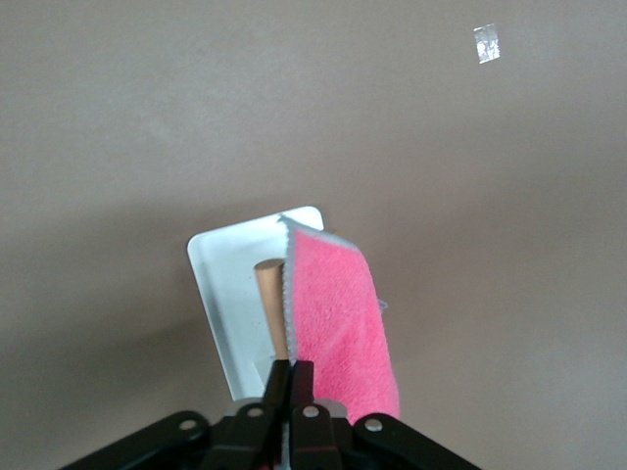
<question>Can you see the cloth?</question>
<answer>yes</answer>
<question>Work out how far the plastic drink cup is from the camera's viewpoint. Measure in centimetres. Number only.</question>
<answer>no plastic drink cup visible</answer>
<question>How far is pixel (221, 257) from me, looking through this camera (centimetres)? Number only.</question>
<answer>28.6</answer>
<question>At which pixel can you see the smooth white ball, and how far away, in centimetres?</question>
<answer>no smooth white ball in this image</answer>
